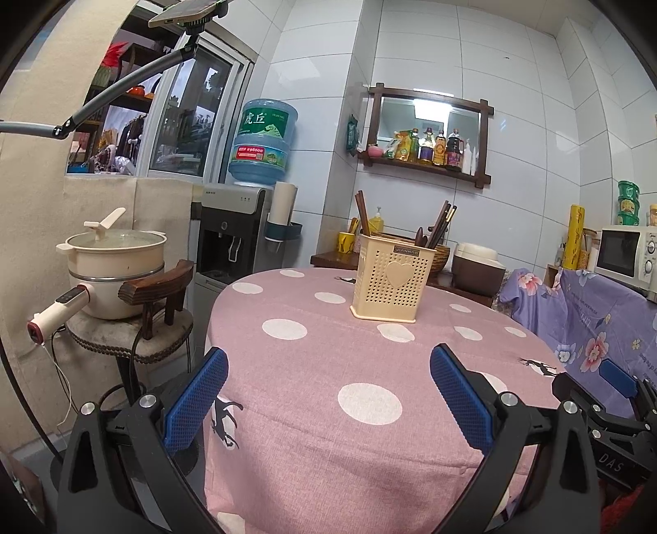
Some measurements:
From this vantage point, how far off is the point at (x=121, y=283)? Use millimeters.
390 mm
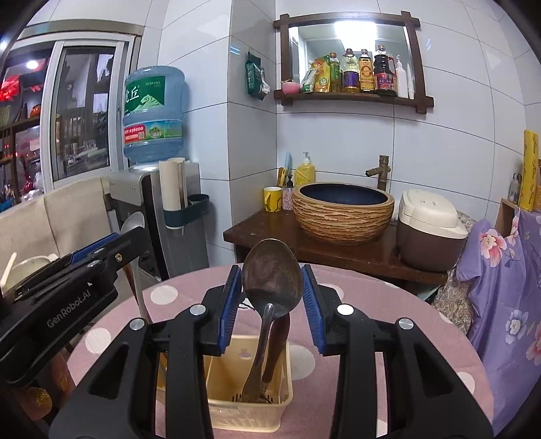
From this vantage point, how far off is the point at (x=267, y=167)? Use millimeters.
995 mm
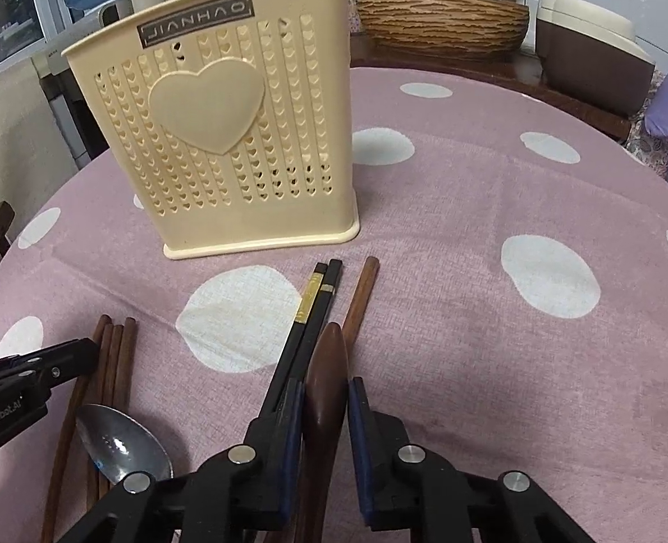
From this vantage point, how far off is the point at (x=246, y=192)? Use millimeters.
184 mm
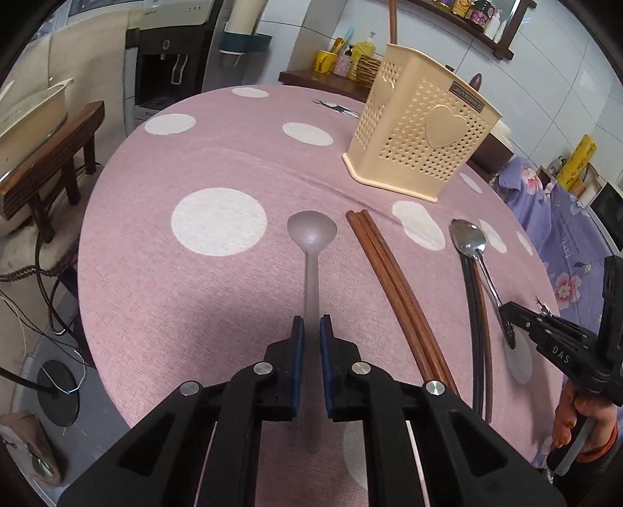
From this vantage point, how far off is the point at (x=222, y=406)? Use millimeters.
56 mm
